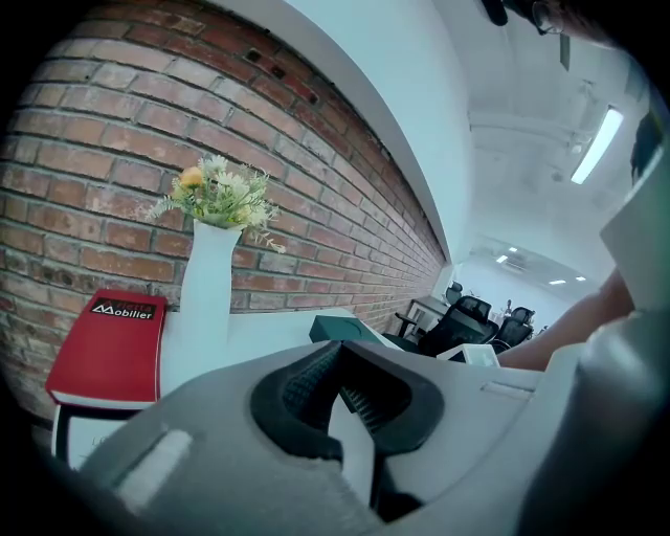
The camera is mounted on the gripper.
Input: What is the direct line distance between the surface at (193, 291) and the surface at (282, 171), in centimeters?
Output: Close to 32.9 cm.
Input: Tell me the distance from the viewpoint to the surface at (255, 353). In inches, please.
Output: Its depth is about 11.4 in.
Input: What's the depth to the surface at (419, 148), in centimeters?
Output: 48.2 cm from the camera.
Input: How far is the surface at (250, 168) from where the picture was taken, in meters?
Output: Roughly 0.300 m.
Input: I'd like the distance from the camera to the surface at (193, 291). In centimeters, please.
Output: I'd estimate 19.6 cm.
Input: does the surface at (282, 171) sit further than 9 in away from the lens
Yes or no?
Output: yes
